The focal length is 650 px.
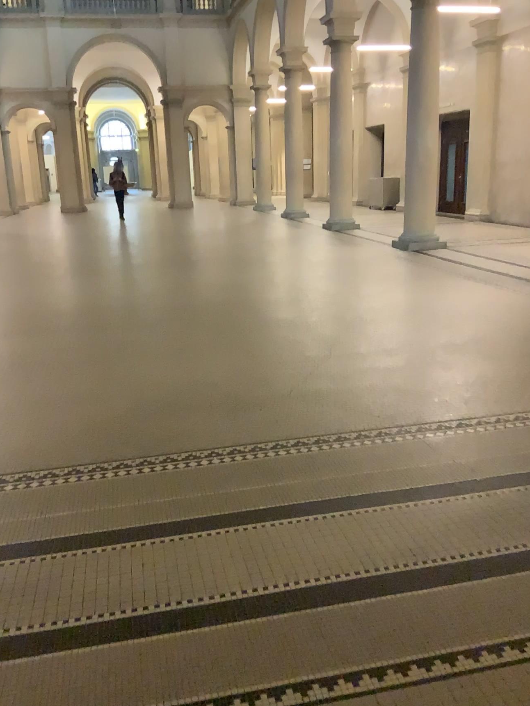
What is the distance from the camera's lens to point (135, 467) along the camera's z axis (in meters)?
3.48

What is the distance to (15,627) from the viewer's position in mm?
2284

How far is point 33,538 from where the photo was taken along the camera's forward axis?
283 centimetres

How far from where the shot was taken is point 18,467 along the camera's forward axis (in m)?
3.52

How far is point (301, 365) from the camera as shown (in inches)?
196

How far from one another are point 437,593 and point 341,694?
1.98ft

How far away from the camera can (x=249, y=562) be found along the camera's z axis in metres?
2.62

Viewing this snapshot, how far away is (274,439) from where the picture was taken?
3.77 metres

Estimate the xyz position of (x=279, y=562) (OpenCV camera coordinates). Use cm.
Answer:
(6, 83, 261)

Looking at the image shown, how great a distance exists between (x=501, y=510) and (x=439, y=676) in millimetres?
1080

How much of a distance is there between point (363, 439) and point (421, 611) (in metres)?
1.48

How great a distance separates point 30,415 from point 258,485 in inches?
69.7

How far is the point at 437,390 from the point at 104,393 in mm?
2272

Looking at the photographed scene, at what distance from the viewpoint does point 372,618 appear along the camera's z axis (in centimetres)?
229

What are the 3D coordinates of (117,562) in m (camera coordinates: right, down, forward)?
(-0.59, 0.84, 2.64)

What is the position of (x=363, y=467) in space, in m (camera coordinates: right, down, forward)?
(0.51, 0.59, 3.40)

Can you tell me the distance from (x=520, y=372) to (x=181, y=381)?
7.96ft

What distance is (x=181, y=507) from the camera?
3.05m
